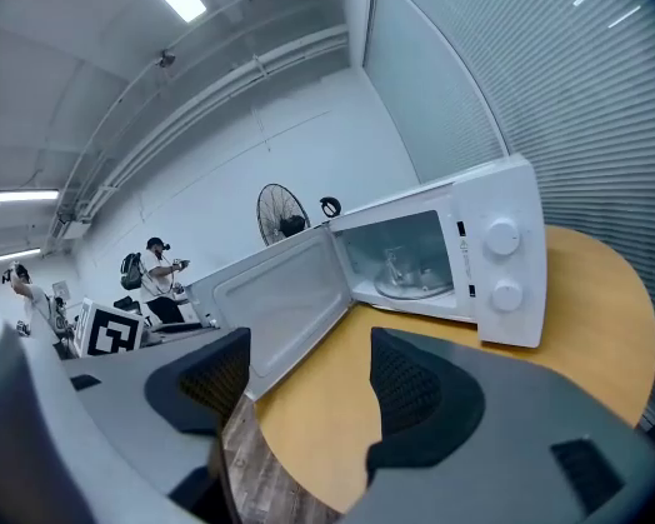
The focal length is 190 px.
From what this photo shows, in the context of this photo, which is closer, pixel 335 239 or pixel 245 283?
pixel 245 283

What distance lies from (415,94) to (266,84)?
6.270ft

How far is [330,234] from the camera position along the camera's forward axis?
495mm

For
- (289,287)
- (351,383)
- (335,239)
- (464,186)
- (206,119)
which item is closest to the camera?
(464,186)

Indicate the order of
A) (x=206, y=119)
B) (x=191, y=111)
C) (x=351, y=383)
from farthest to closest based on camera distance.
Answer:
(x=206, y=119)
(x=191, y=111)
(x=351, y=383)

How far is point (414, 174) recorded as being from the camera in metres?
1.758

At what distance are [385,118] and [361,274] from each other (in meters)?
1.967

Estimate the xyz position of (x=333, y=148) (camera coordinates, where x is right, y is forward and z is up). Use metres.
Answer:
(0.083, 1.856, 1.257)

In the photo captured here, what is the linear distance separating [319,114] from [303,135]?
32.8 cm

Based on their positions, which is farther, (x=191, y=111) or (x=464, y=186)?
(x=191, y=111)

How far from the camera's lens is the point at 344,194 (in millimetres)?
1963

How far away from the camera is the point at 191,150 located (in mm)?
1922

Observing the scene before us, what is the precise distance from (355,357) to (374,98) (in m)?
2.333

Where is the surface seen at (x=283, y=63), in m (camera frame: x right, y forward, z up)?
(-0.421, 1.290, 2.075)

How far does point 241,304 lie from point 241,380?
0.271m

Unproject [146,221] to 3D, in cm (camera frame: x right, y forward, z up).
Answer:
(-289.3, 219.3, 54.9)

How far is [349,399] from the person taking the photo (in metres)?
0.280

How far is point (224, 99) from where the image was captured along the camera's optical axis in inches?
57.31

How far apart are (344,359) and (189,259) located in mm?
2786

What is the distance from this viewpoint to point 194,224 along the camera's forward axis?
217.3cm

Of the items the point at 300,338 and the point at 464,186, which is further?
the point at 300,338

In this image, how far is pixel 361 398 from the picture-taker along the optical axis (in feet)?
0.900

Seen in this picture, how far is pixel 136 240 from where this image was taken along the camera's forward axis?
228.0cm
